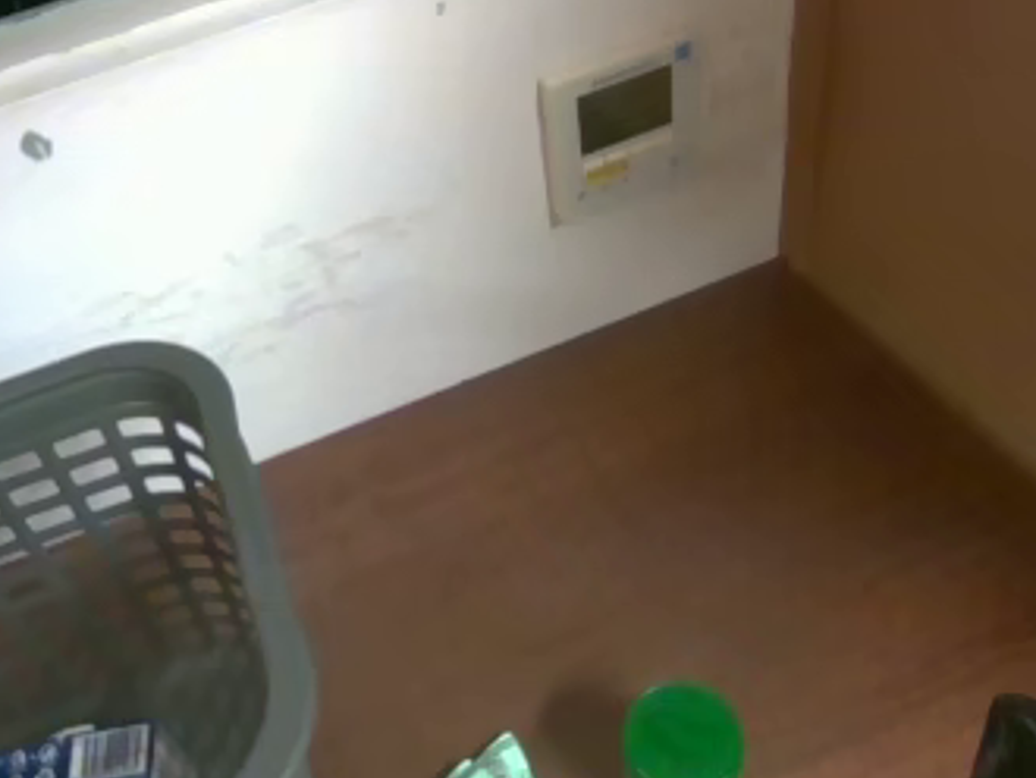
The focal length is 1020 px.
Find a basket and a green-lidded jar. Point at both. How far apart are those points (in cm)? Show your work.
Basket: at (4, 569), depth ≈ 61.8 cm
Green-lidded jar: at (682, 735), depth ≈ 55.8 cm
Gap in the image plane ≈ 40.7 cm
Depth gap = 61.8 - 55.8 = 6.0 cm
Distance = √(gap in the image plane² + depth gap²) = √(40.7² + 6.0²) = 41.1 cm
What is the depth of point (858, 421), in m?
0.803
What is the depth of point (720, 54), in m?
0.784
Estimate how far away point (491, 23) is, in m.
0.697
